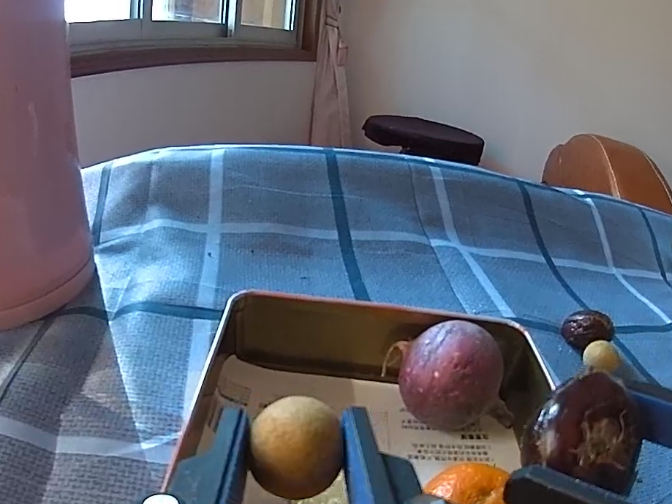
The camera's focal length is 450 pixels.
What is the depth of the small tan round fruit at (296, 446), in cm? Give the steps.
True span ≈ 2.6 cm
Edges: (296, 396), (296, 499)
Span in the image = 499 − 396 = 103 px
Distance = focal length × true span / span in the image = 450 × 2.6 / 103 = 11.4 cm
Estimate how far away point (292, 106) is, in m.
2.08
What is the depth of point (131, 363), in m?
0.23
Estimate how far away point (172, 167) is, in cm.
36.7
